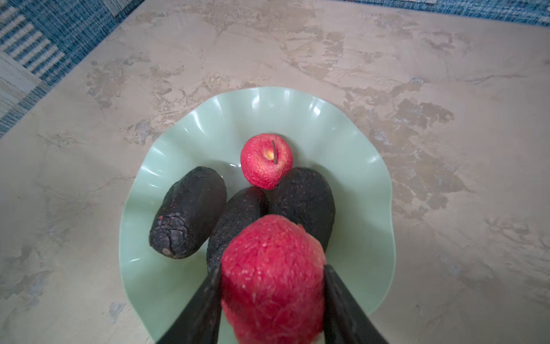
distance from camera to the surface at (337, 251)? In centimeters, please.
Answer: 16.8 cm
Using depth, how far is the surface at (138, 161) from the apple near (266, 160)? In centimeters, please.
Answer: 19.9 cm
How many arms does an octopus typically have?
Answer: An octopus typically has eight arms.
What depth would a depth sensor at the camera report for the surface at (346, 239)? In centimeters, please.
Answer: 16.6 cm
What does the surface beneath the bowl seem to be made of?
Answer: The surface appears to be made of stone or a stone-like material.
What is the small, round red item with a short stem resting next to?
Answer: It is resting next to the dark, elongated items.
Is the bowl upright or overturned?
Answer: The bowl is upright.
Work out how far the surface at (239, 23) is from the camera's viewpoint. In centimeters, please.
Answer: 36.8 cm
